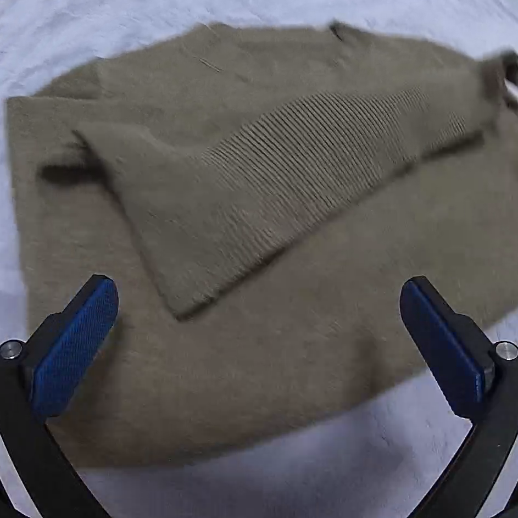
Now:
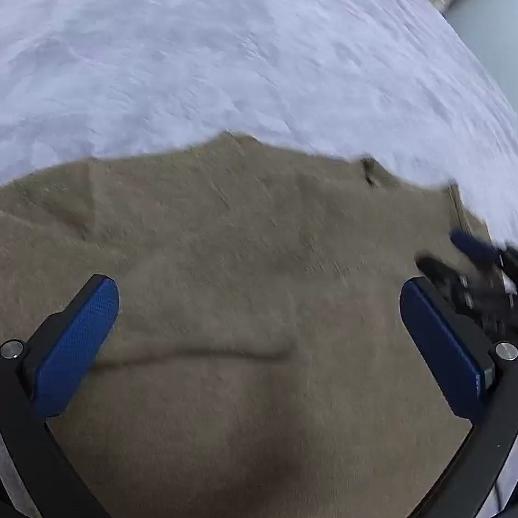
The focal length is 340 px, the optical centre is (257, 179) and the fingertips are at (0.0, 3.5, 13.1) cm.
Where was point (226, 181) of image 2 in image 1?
[205, 52]
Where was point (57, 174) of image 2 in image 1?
[72, 73]
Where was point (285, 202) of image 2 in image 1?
[261, 58]
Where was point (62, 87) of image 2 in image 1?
[71, 35]
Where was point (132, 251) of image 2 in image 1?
[131, 101]
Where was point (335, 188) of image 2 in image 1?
[307, 46]
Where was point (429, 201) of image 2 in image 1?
[409, 46]
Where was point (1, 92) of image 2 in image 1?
[27, 51]
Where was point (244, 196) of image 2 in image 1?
[223, 58]
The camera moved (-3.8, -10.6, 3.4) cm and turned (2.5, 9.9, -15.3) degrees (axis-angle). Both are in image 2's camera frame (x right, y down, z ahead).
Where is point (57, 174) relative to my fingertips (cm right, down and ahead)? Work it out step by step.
In image 1: (72, 73)
Lens distortion: too large to triangulate
Depth by eye ≈ 16.5 cm
Right of the camera ≈ -11.0 cm
Down from the camera ≈ -0.3 cm
Offset = (right, down, depth) − fingertips = (-11.0, -0.3, 16.5) − (0.0, 3.5, 13.1) = (-11.0, -3.8, 3.4) cm
Between the fingers? no
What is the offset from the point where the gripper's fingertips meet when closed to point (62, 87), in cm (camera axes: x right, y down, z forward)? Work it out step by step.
In image 1: (71, 35)
Lens distortion: too large to triangulate
Depth by eye ≈ 20.7 cm
Right of the camera ≈ -13.9 cm
Down from the camera ≈ -6.6 cm
Offset = (right, down, depth) − fingertips = (-13.9, -6.6, 20.7) − (0.0, 3.5, 13.1) = (-13.9, -10.1, 7.6) cm
Between the fingers? no
